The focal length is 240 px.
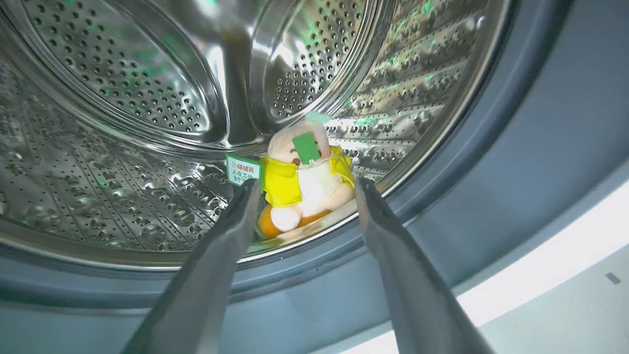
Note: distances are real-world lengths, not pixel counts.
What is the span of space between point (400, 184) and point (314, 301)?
117mm

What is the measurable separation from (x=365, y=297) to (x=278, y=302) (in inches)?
2.61

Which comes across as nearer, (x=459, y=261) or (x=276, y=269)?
(x=459, y=261)

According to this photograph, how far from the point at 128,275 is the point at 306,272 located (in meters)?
0.127

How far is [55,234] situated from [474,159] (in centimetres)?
27.6

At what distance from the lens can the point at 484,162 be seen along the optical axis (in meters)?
0.159

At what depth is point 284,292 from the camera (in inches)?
7.52

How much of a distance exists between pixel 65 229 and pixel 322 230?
18.4 cm

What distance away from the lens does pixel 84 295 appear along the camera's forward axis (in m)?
0.133

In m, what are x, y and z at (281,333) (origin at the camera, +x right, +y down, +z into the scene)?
(-0.021, 0.113, 0.165)

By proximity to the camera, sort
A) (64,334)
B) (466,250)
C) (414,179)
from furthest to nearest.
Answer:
(414,179) > (466,250) > (64,334)

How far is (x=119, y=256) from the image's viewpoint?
0.156 metres

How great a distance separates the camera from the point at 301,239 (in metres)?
0.222

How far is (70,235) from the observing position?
0.147 meters

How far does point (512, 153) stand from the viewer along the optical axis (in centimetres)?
14.4

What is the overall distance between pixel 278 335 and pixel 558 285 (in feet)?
0.732

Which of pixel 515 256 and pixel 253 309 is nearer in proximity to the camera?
pixel 515 256

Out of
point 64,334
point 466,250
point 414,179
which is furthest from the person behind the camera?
point 414,179

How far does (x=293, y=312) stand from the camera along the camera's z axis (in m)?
0.178

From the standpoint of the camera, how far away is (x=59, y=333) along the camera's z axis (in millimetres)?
111

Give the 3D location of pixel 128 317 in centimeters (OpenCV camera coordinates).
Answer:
(-11.1, 8.9, 14.0)

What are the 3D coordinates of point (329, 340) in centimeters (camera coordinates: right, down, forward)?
(1.2, 11.5, 16.0)

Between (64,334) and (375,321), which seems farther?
(375,321)
